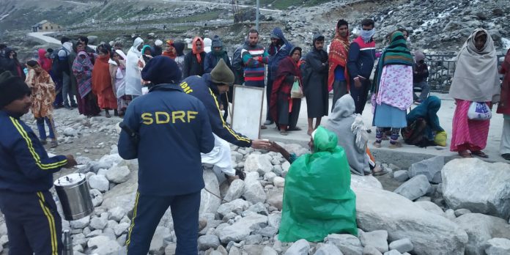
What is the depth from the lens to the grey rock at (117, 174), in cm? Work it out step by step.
Opposite edges: (105, 174), (129, 174)
Actual size parallel to the image plane ≈ 30.0 cm
Apparent size = 129 - 105 = 24 px
Focal length ≈ 420 px
Depth = focal length * actual size / apparent size = 420 * 30.0 / 24 = 525.0 cm
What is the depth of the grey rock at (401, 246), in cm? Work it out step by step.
Opposite edges: (389, 248), (412, 244)
Actual size parallel to the image plane ≈ 20.5 cm
Apparent size = sqrt((412 - 389)^2 + (248 - 244)^2) = 23 px
Depth = focal length * actual size / apparent size = 420 * 20.5 / 23 = 374.3 cm
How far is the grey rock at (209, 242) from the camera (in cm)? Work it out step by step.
Opposite edges: (198, 242), (220, 242)
Actual size parallel to the image plane ≈ 19.9 cm
Apparent size = 220 - 198 = 22 px
Depth = focal length * actual size / apparent size = 420 * 19.9 / 22 = 379.9 cm
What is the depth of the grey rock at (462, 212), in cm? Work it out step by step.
Opposite edges: (455, 215), (470, 210)
Actual size parallel to the image plane ≈ 17.2 cm
Apparent size = sqrt((470 - 455)^2 + (215 - 210)^2) = 16 px
Depth = focal length * actual size / apparent size = 420 * 17.2 / 16 = 451.5 cm
